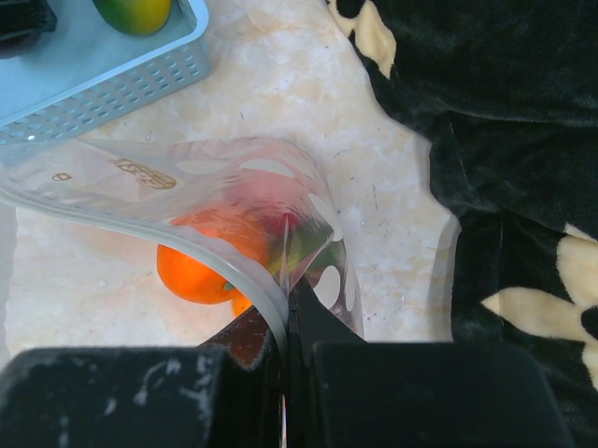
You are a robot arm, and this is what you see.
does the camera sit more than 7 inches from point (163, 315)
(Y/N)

Y.

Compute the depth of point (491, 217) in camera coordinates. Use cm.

32.9 centimetres.

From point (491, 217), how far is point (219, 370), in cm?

34.9 centimetres.

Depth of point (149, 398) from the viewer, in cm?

3.1 centimetres.

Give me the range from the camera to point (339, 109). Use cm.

36.4 centimetres.

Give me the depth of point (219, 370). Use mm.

32 millimetres.

